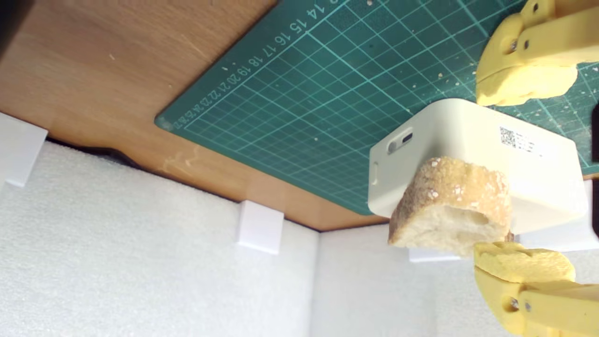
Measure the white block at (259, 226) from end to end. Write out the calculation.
Actual size ≈ 6.8 cm
Edges: (256, 249), (262, 205)
Size in pixels = √((262 − 256)² + (249 − 205)²) = 44 px
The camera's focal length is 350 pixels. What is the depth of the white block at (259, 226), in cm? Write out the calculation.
Depth = focal length × actual size / size in pixels = 350 × 6.8 / 44 = 54.1 cm
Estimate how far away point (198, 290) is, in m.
0.47
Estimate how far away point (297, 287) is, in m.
0.58
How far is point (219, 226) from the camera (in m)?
0.51
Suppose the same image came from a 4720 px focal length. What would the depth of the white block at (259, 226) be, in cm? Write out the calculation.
Depth = focal length × actual size / size in pixels = 4720 × 6.8 / 44 = 729.5 cm
